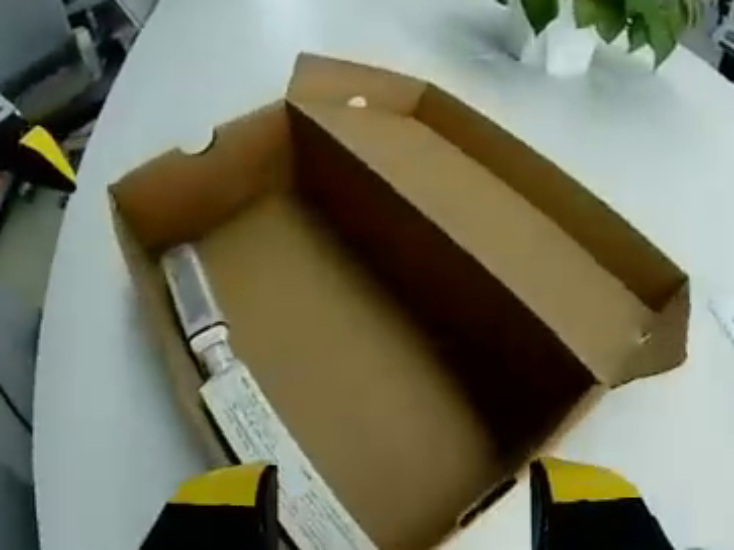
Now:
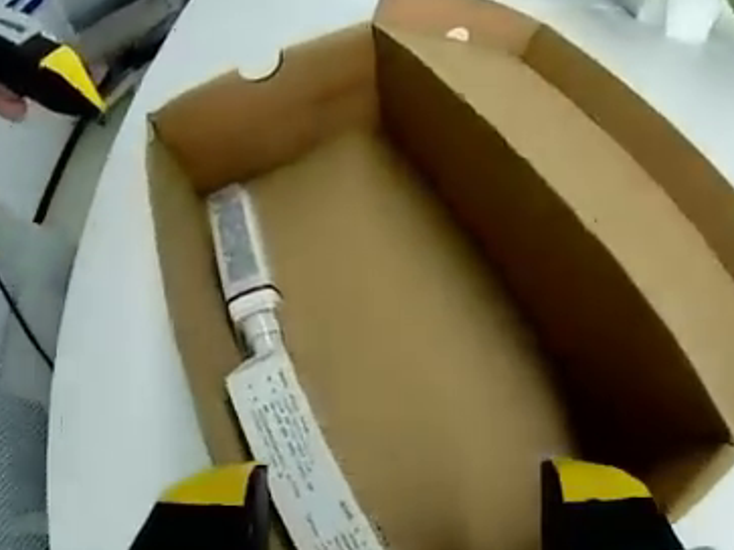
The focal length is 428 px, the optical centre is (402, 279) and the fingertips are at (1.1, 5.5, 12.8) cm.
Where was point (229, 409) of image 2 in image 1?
[205, 412]
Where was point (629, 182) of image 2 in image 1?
[517, 214]
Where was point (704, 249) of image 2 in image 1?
[588, 260]
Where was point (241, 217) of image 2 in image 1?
[192, 270]
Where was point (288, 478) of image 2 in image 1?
[257, 455]
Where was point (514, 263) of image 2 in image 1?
[416, 286]
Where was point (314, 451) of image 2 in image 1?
[275, 433]
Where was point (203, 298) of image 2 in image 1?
[170, 335]
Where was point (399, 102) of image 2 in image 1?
[310, 165]
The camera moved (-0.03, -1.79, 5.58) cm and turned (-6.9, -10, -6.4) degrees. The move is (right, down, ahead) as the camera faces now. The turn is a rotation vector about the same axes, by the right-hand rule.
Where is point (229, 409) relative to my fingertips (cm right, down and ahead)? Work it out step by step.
Match in image 1: (205, 412)
Lens distortion: significant, but it mostly cancels in the depth
Corrected for the turn = (205, 412) rotated by (6.9, 10, 6.4) degrees = (284, 334)
Disparity in y = 334 - 409 = -75 px
Pixels from centre = 334 - 279 = 55 px
Depth = (focal length * move down - pixels from centre * move ahead) / disparity = (428 * (-1.79) - 55 * 5.58) / (-75) = (-766.12 - 306.9) / (-75) = -1073.02 / (-75) = 14.3 cm
Right of the camera ~ -6.4 cm
Down from the camera ~ 4.8 cm
From the fingertips = (right, down, depth) - fingertips = (-6.4, 4.8, 14.3) - (1.1, 5.5, 12.8) = (-7.5, -0.7, 1.5) cm
Would the fingertips close on that exact spot? no
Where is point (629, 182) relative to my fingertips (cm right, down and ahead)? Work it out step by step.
Match in image 1: (517, 214)
Lens distortion: too large to triangulate
Estimated depth ~ 22.1 cm
Right of the camera ~ 13.3 cm
Down from the camera ~ -5.7 cm
From the fingertips = (right, down, depth) - fingertips = (13.3, -5.7, 22.1) - (1.1, 5.5, 12.8) = (12.2, -11.2, 9.3) cm
Would the fingertips close on that exact spot? no
